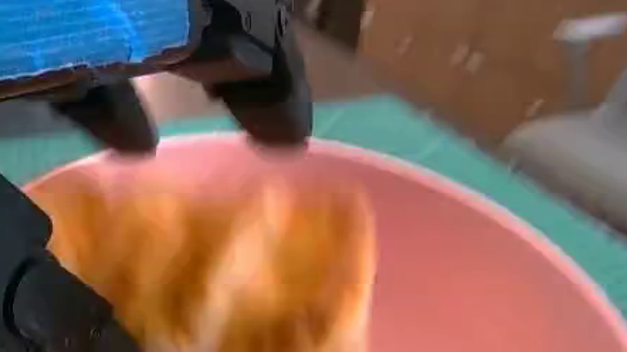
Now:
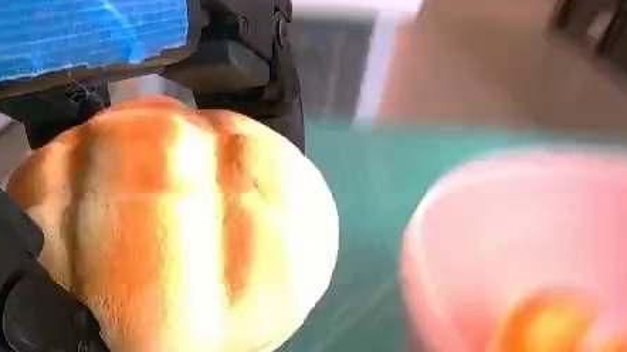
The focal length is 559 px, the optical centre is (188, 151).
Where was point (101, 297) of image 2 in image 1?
moved
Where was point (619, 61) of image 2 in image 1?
[335, 34]
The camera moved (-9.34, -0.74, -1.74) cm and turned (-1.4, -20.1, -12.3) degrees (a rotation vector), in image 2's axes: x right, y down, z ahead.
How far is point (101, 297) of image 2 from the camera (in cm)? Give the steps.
Same point in image 1: it moved, so can't triangulate
Depth ≈ 10.0 cm
